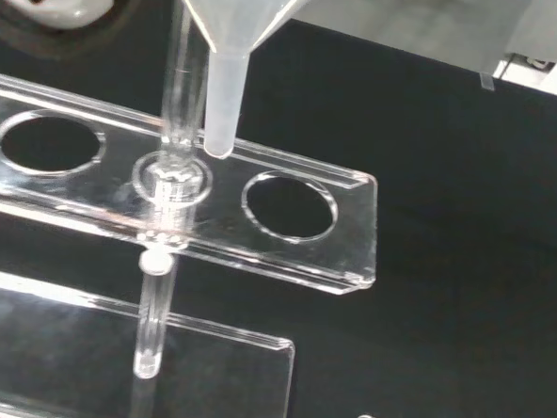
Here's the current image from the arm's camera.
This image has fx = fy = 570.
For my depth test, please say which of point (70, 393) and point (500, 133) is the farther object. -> Point (500, 133).
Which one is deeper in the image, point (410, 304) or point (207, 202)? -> Point (410, 304).
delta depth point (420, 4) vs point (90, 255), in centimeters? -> 36.1 cm.
